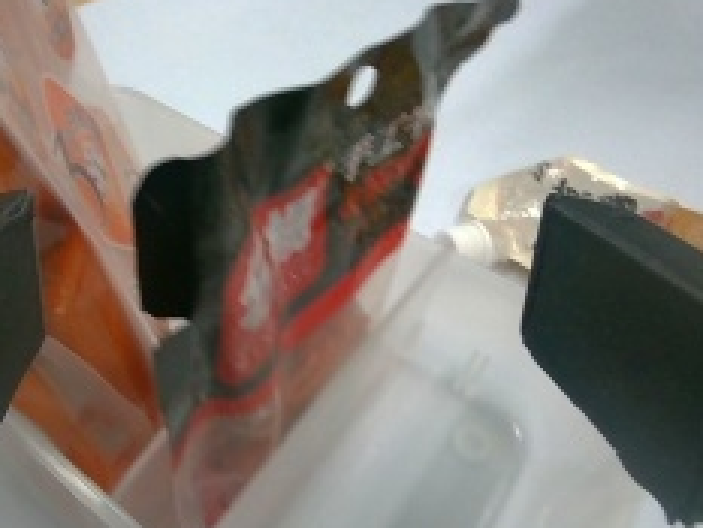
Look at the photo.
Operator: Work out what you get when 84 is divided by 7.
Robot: 84 divided by 7 is 12.
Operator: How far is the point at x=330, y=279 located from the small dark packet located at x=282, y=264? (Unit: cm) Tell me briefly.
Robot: Estimated: 2.5 cm.
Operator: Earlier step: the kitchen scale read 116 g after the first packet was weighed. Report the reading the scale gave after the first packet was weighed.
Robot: 116 g
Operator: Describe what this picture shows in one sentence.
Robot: Two dark gripper fingers frame a black and red packet standing among translucent plastic containers, with an orange package on the left and a pouch with a white cap on the right.
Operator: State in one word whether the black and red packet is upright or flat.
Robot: Upright
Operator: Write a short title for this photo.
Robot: Gripper approaching a dark packet
